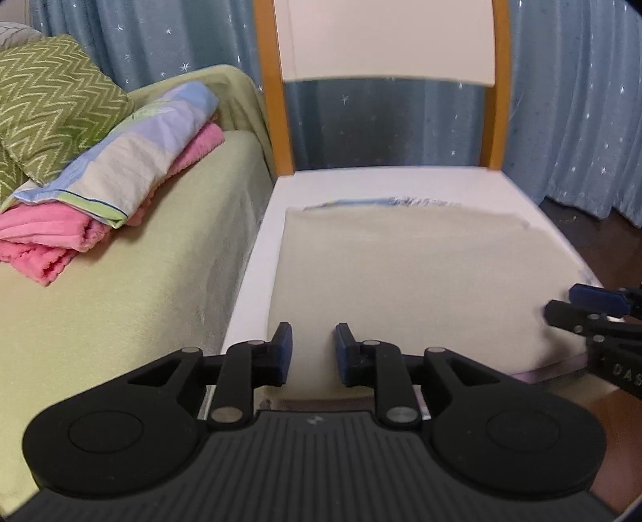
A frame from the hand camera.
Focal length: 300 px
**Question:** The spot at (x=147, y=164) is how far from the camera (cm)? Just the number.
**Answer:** 37.6

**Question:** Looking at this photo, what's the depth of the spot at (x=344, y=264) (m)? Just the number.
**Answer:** 0.201

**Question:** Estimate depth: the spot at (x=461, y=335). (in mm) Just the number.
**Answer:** 151

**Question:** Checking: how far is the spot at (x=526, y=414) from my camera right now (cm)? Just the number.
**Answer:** 5.0

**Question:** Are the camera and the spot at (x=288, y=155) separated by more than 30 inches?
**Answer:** no

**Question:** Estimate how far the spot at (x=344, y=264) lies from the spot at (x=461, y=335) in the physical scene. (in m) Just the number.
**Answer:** 0.090

